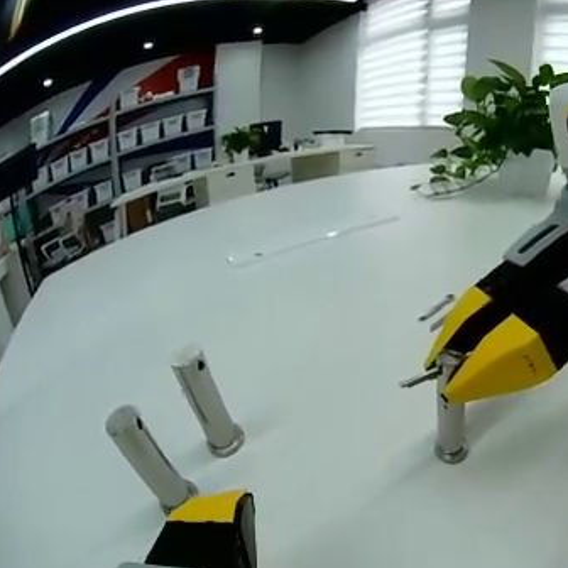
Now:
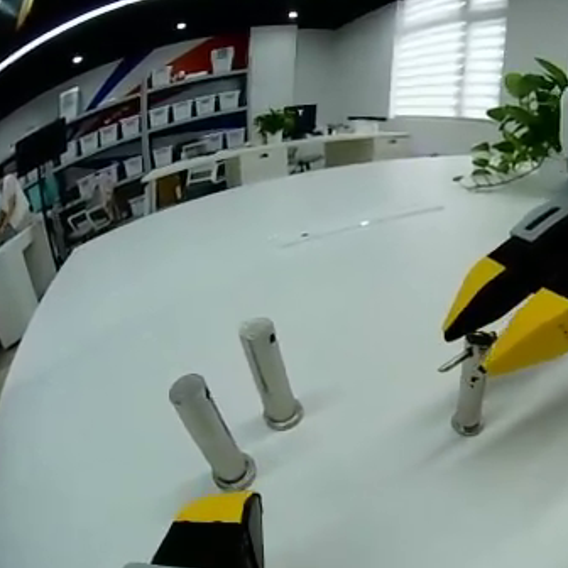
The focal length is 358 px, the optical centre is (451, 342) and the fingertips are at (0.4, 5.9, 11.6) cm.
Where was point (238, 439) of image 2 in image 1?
[179, 467]
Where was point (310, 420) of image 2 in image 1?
[253, 445]
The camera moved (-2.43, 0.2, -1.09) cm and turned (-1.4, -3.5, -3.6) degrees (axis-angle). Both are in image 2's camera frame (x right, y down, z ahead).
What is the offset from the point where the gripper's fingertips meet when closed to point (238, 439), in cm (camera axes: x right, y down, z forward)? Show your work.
Match in image 1: (179, 467)
Lens distortion: too large to triangulate
Depth ~ 18.0 cm
Right of the camera ~ -12.7 cm
Down from the camera ~ 5.8 cm
Offset = (right, down, depth) - fingertips = (-12.7, 5.8, 18.0) - (0.4, 5.9, 11.6) = (-13.1, -0.1, 6.4) cm
Is that point where the fingertips would close? no
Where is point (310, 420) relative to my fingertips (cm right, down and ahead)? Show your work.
Match in image 1: (253, 445)
Lens distortion: too large to triangulate
Depth ~ 20.0 cm
Right of the camera ~ -8.5 cm
Down from the camera ~ 4.7 cm
Offset = (right, down, depth) - fingertips = (-8.5, 4.7, 20.0) - (0.4, 5.9, 11.6) = (-8.9, -1.2, 8.4) cm
Is that point where the fingertips would close? no
